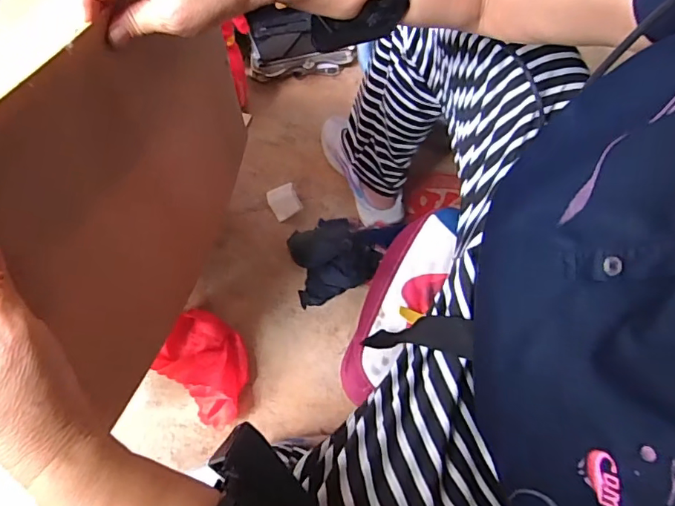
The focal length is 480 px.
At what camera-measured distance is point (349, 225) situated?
866 mm

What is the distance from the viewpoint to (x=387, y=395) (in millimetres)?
399

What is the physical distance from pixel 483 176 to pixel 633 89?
241mm

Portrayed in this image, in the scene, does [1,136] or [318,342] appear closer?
[1,136]

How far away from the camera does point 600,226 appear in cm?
25.9

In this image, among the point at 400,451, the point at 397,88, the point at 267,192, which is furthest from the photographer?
the point at 267,192

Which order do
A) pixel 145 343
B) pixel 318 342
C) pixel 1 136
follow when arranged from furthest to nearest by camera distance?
pixel 318 342 → pixel 145 343 → pixel 1 136

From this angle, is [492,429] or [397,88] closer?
[492,429]

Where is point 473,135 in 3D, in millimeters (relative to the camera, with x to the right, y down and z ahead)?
(140, -124, 511)

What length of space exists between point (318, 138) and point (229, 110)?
0.49 meters

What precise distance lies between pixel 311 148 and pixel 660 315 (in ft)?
2.63

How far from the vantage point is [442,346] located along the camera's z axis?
41.7 cm

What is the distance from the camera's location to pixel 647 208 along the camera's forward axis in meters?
0.23

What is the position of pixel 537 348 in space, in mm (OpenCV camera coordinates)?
(110, 51, 291)

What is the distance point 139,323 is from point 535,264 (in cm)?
30.4

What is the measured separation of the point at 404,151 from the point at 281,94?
0.39 m

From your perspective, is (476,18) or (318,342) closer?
(476,18)

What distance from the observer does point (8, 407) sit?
210 millimetres

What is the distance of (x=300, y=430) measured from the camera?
77.3 cm

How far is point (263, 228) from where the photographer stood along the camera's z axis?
2.916ft

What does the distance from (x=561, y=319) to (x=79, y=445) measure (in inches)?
9.90

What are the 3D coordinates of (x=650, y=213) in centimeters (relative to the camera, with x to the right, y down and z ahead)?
(13.9, -1.9, 23.3)

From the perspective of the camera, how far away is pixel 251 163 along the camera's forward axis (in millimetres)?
927
